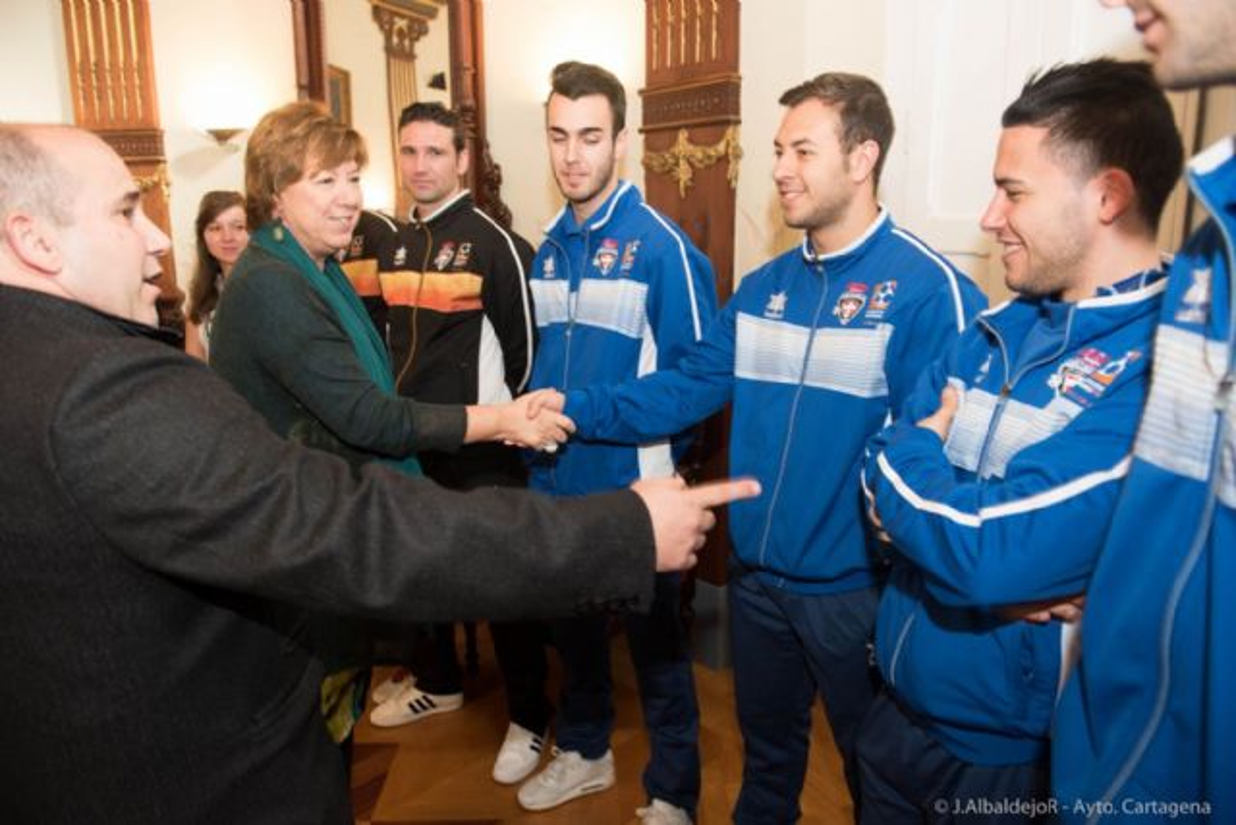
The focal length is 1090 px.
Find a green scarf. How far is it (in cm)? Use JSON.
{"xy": [340, 310], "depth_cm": 196.6}
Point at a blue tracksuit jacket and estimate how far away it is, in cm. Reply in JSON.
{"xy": [1007, 511], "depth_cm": 144.4}
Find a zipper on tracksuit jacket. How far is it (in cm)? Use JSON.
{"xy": [985, 447], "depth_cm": 157.0}
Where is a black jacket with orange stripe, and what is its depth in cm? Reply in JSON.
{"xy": [449, 313], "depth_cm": 272.0}
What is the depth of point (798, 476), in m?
1.95
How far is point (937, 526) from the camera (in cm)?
149.5
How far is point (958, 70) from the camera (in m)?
2.33
